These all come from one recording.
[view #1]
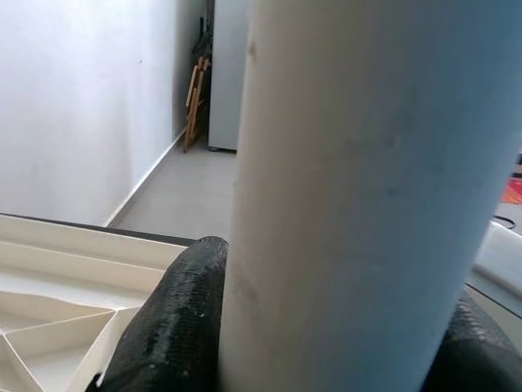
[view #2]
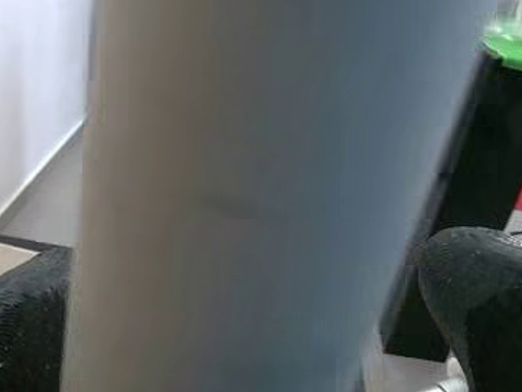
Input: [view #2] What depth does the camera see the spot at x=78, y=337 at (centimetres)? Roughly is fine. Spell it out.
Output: six centimetres
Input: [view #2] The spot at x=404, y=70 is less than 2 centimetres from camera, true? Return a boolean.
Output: false
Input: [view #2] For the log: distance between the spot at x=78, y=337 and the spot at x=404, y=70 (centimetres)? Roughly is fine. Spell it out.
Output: four centimetres
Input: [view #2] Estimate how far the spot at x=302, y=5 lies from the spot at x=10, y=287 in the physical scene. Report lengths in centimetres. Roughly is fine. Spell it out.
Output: five centimetres
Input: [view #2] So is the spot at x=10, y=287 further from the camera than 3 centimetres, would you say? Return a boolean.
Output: true
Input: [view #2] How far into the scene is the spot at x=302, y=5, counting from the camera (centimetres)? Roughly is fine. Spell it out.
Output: five centimetres
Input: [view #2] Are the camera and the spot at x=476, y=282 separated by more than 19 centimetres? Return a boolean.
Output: false
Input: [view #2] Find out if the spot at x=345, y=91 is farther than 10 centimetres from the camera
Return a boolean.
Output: false
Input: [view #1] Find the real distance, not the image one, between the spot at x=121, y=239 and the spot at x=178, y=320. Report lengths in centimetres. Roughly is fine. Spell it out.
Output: forty-three centimetres
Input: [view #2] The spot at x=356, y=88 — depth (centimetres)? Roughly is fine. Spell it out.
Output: five centimetres
